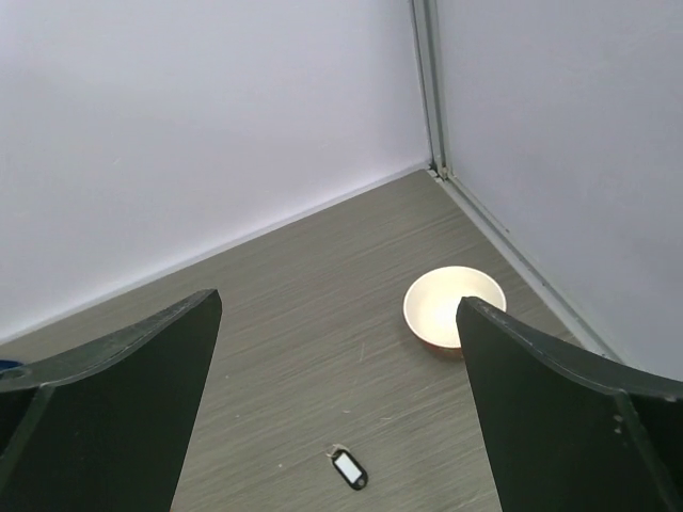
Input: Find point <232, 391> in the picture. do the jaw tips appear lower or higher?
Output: higher
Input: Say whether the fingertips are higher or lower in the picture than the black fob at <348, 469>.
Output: higher
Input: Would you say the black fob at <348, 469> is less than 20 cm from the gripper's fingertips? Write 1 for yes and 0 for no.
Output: 0
